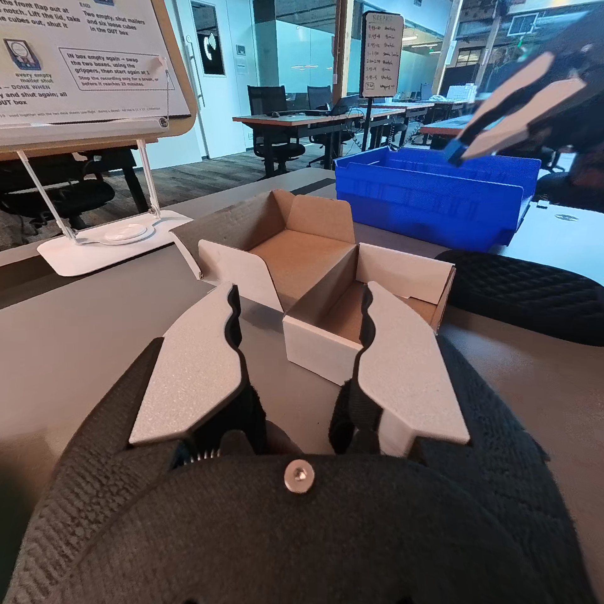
- Work out whether the spot at pixel (185, 323) or the spot at pixel (48, 233) is the more distant one.
- the spot at pixel (48, 233)
- Range to the spot at pixel (401, 444), in meters?
- 0.064 meters
- What is the depth separation between the spot at pixel (536, 280) and the spot at pixel (51, 192), the farther of the two, in meters?
- 1.099 meters
- the camera and the spot at pixel (247, 429) more than 0.33 meters apart?
- no
- what is distance of the spot at pixel (309, 396) to the camera
I need it in meters.
- 0.205 meters
- How far apart are the spot at pixel (401, 444) and the spot at pixel (48, 233) in real space, point to point, in meters?
- 3.097 meters
